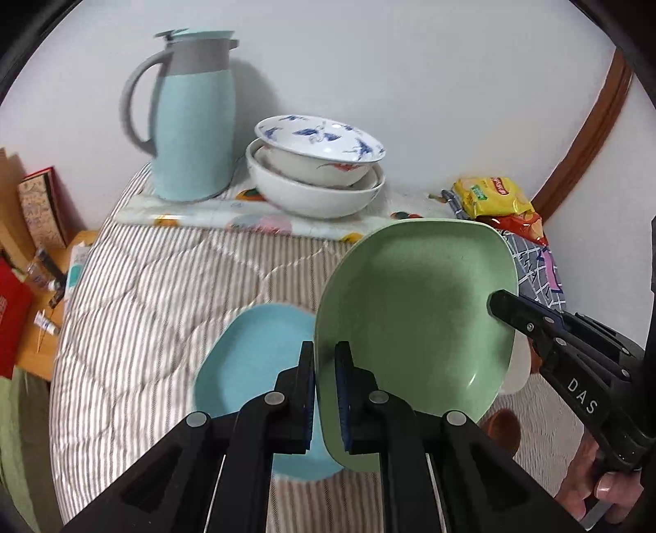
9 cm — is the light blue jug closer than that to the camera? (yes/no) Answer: no
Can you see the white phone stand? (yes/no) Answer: no
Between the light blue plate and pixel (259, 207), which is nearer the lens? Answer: the light blue plate
